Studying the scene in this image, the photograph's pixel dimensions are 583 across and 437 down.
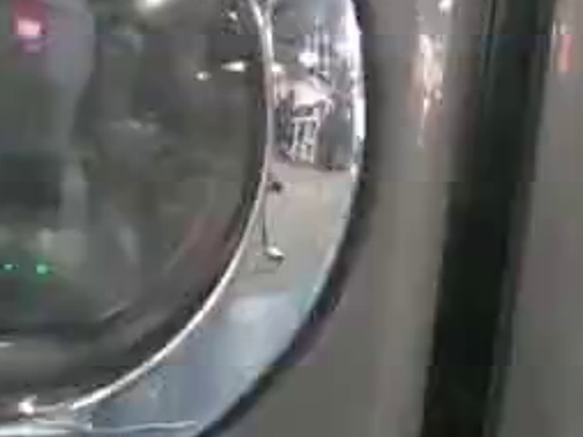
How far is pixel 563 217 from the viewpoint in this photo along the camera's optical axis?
559 millimetres

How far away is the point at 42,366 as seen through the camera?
59.6 cm

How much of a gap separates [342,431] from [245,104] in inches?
10.23

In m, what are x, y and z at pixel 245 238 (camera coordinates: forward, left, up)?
(0.549, 0.030, -0.015)

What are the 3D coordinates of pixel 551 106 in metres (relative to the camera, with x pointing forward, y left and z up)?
(0.562, -0.197, 0.085)

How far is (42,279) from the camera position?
0.613 metres

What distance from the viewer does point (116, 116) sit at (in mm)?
597

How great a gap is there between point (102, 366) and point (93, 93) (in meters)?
0.201

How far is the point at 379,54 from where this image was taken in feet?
1.828

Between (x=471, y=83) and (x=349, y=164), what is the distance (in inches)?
5.10

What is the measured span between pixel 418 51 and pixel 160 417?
0.327 meters

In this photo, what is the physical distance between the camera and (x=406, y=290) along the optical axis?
0.594 metres

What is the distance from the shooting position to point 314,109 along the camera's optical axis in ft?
1.771

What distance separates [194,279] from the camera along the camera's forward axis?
57.9 cm

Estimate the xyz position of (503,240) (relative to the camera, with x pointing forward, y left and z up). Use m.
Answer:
(0.610, -0.174, -0.018)

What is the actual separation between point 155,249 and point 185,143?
0.083 metres

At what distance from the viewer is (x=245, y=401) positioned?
1.891ft

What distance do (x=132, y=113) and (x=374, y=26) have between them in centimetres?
18.9
